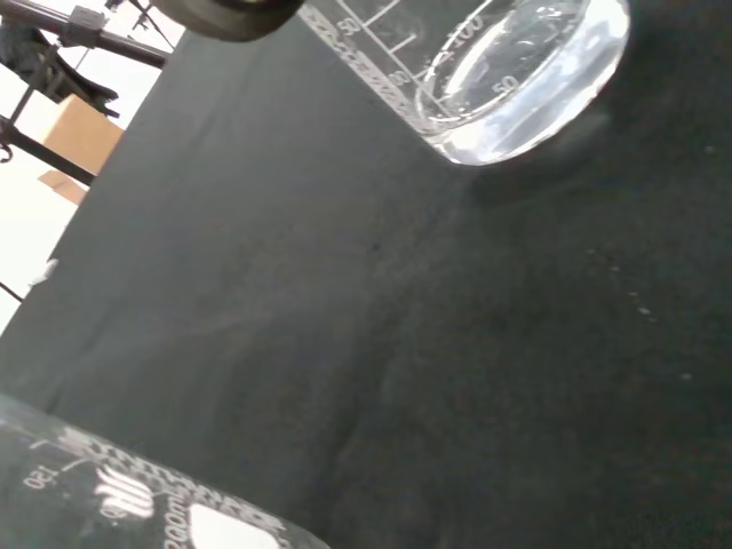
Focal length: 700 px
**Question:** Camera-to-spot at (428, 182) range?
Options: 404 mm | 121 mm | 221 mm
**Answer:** 221 mm

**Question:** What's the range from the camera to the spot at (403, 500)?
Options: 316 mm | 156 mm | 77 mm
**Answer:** 156 mm

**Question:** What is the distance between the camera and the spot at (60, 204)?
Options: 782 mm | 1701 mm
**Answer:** 1701 mm

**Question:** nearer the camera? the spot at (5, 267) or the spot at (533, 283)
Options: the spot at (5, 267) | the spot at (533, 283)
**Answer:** the spot at (533, 283)

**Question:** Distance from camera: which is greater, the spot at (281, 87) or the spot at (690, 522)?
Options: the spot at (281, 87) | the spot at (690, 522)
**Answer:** the spot at (281, 87)

